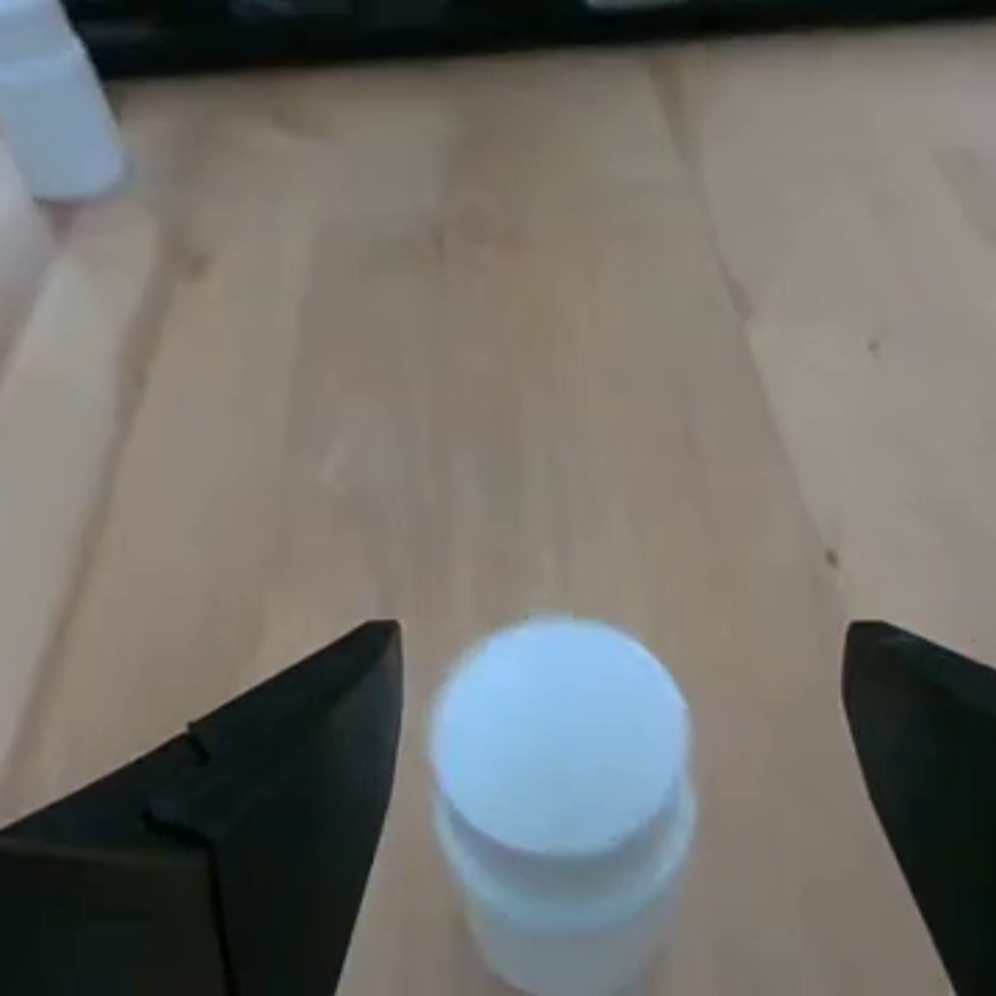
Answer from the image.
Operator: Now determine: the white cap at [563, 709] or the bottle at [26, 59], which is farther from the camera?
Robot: bottle
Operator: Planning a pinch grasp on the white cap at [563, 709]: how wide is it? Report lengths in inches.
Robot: 1.4
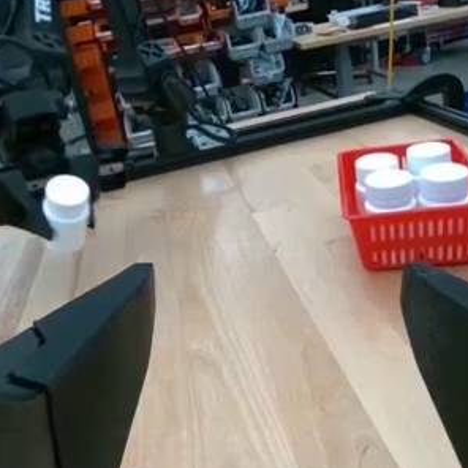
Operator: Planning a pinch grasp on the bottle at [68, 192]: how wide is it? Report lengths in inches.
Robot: 1.5
